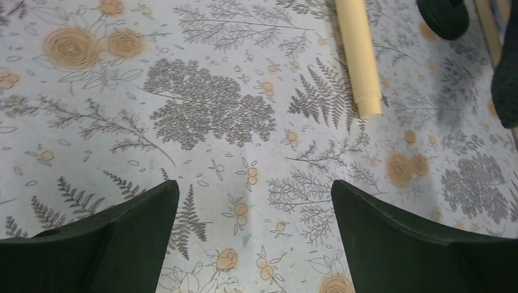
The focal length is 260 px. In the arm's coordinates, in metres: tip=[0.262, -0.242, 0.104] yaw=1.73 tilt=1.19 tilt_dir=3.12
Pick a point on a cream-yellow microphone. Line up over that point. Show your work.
Cream-yellow microphone: pixel (358, 35)
Going straight down, the gripper lands at: (215, 197)
Gap right in the image: about 0.158 m
Gap up in the image: about 0.196 m
Image right, in the arm's axes = (cos(yaw), sin(yaw)) = (cos(1.73), sin(1.73)) = (-0.159, 0.987)
Image up, in the arm's axes = (-sin(yaw), cos(yaw)) = (-0.987, -0.159)
Move = gap right * image right + gap up * image up = 0.158 * (-0.159, 0.987) + 0.196 * (-0.987, -0.159) = (-0.219, 0.125) m
Goal = tip + move = (0.262, -0.242) + (-0.219, 0.125) = (0.043, -0.117) m
Length of the move = sqrt((-0.219)^2 + 0.125^2) = 0.252 m
Lined up already (within 0.02 m)? 0.252 >= 0.02, so no
